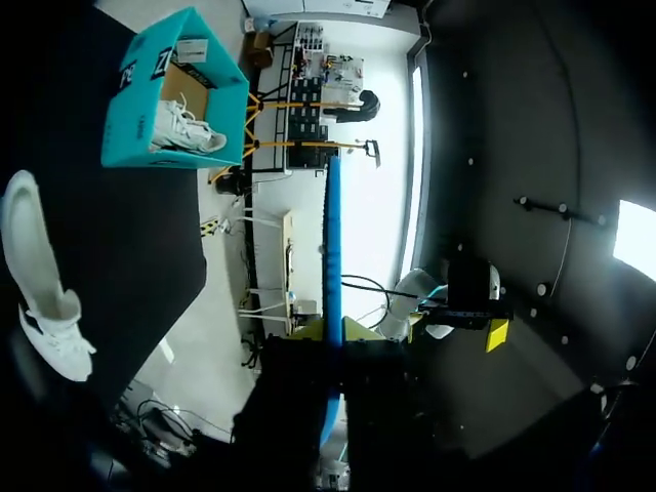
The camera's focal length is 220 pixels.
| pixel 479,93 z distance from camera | 207 cm. |
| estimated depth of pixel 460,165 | 275 cm. |
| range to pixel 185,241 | 52 cm. |
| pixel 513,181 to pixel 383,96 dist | 223 cm. |
